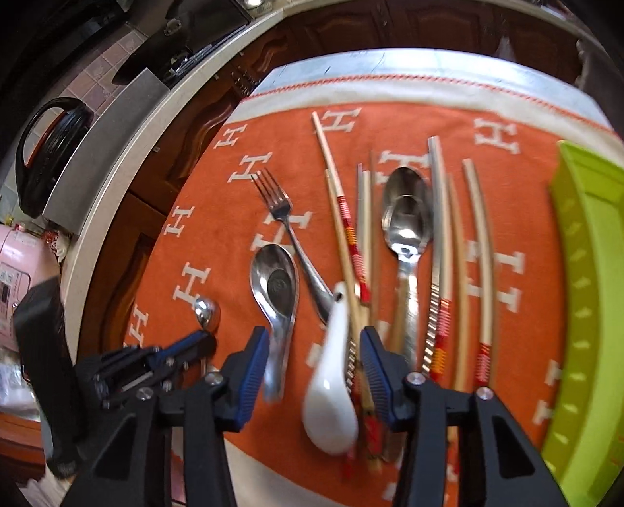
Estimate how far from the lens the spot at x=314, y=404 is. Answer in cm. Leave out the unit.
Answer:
13
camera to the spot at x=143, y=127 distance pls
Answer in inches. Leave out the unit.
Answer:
13
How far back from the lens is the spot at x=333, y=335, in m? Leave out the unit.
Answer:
0.15
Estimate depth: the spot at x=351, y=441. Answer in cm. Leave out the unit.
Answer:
12
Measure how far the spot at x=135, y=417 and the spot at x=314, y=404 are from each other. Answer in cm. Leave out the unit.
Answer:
11
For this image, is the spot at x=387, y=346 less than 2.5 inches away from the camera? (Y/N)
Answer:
N
